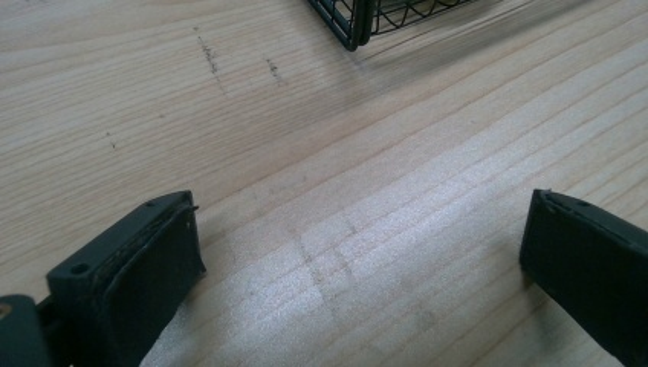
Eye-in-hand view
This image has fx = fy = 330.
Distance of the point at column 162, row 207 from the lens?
Estimated at 72mm.
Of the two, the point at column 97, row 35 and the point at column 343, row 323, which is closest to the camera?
That would be the point at column 343, row 323.
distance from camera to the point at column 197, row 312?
Somewhere near 90mm.
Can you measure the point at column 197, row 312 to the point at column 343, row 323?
The distance is about 40mm.
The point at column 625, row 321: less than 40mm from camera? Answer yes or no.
No
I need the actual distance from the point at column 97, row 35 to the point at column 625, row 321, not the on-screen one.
My estimate is 193mm.
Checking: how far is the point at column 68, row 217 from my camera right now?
Roughly 104mm from the viewpoint.
